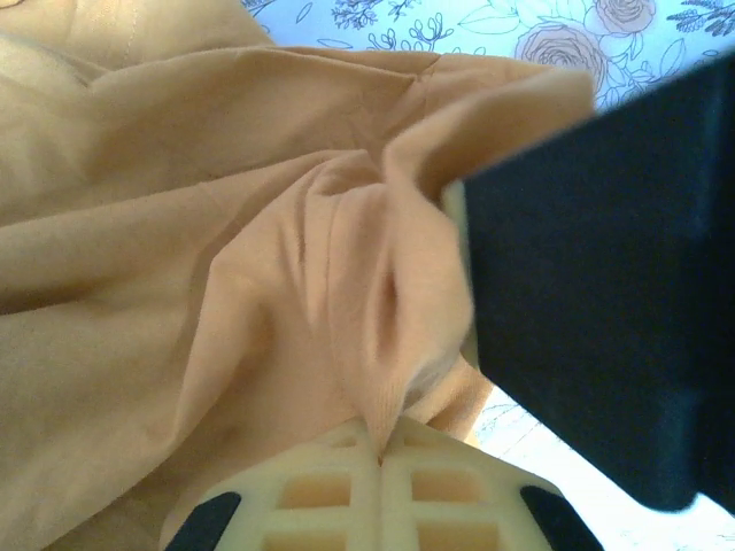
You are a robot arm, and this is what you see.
1. If arms enter from the left and right edges of the photo and the nearer arm always does the grasp, should the right arm take the black block at (597, 288)?
A. no B. yes
B
2. After a left-right mirror of this image, would the black block at (597, 288) sit in the right or left half?
A. left B. right
A
